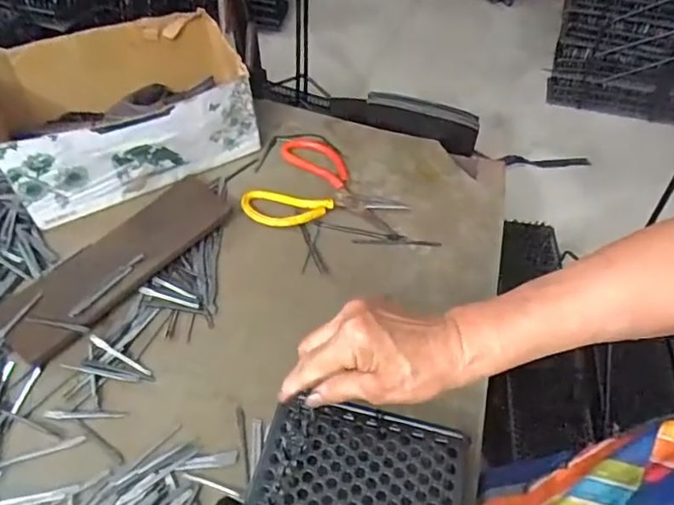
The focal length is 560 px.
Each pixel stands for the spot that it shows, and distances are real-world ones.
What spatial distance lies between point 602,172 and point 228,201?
114.1 centimetres

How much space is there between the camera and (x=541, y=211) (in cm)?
130.0

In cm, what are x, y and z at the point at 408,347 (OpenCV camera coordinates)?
(4.7, 6.2, 36.6)

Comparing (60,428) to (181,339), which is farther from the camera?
(181,339)

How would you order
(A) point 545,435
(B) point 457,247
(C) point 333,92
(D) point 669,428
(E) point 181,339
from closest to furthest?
(D) point 669,428 → (E) point 181,339 → (B) point 457,247 → (A) point 545,435 → (C) point 333,92

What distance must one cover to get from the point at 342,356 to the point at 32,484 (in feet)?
0.957

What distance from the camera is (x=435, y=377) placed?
0.365 metres

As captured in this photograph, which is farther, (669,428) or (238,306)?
(238,306)

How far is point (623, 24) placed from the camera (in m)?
1.435

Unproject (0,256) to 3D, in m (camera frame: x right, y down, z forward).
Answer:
(-0.361, 0.004, 0.608)

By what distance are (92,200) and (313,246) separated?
0.867 feet

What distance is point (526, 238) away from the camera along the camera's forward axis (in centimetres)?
125.8

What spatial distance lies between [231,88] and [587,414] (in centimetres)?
81.0

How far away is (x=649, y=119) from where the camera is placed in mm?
1559

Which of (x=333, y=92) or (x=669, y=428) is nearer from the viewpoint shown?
(x=669, y=428)

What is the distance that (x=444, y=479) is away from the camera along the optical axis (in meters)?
0.396

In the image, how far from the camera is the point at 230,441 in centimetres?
48.4

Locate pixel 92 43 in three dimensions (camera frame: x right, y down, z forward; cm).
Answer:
(-30.0, -25.7, 69.6)

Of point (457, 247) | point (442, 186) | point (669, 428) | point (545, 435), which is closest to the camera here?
point (669, 428)

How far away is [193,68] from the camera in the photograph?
78.7 centimetres

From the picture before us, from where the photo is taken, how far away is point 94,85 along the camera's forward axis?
2.395 feet

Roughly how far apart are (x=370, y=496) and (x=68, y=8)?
109.3 centimetres

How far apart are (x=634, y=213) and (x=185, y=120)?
1.067 meters
